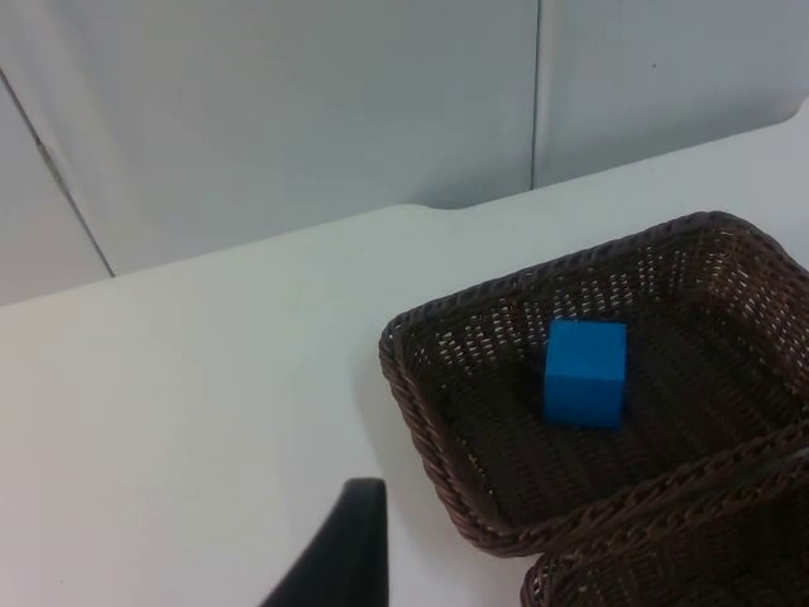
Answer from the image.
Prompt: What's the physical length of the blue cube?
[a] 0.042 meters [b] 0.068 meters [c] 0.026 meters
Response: b

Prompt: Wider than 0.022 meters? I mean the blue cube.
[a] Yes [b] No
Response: a

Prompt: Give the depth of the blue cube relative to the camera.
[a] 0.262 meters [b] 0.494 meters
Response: b

